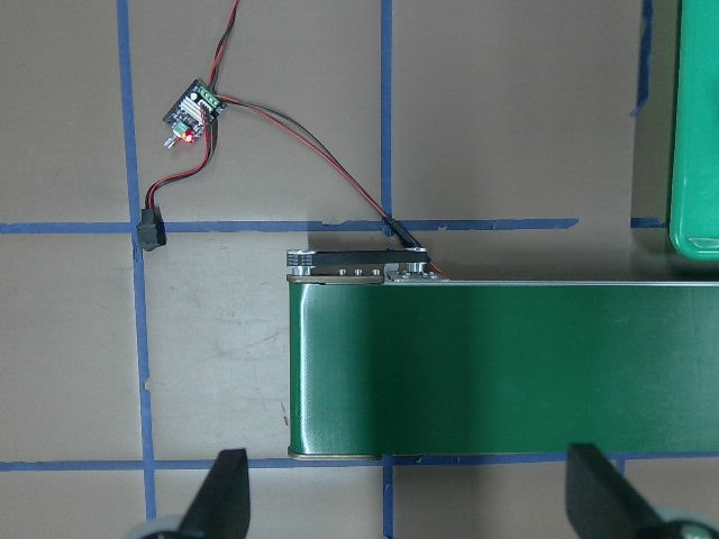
viewer distance to the point at [73, 30] (m):
0.472
the point at [547, 56] distance from lens (m):
0.485
estimated depth of the point at [378, 133] (m):
0.489
the point at [335, 400] z-depth (m):
0.441
